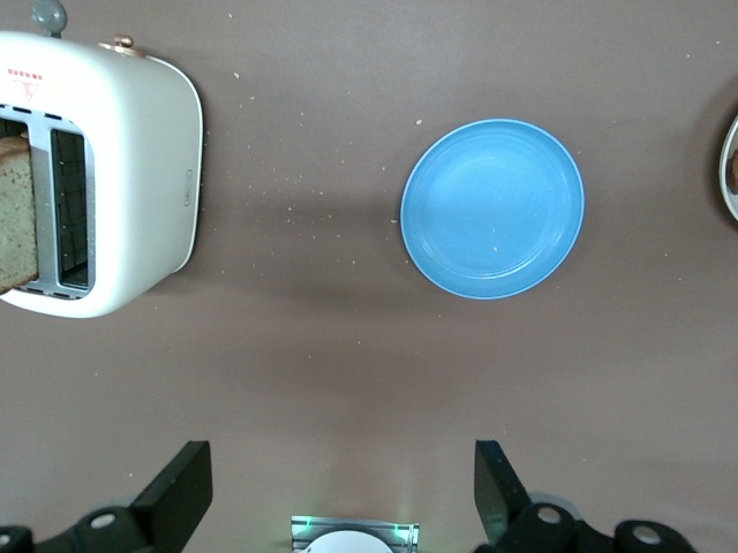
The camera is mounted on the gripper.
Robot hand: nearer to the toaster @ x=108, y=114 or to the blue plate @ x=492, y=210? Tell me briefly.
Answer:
The answer is the toaster.
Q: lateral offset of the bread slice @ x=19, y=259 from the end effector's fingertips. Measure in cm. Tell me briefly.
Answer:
For the bread slice @ x=19, y=259: 26.9 centimeters left.
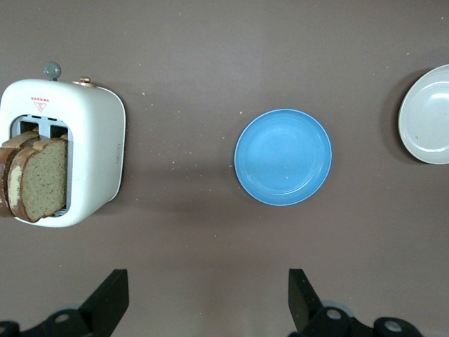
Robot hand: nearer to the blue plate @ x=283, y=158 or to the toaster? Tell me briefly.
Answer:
The answer is the toaster.
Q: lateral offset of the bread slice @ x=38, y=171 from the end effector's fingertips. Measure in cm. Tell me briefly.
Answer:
For the bread slice @ x=38, y=171: 23.9 centimeters left.
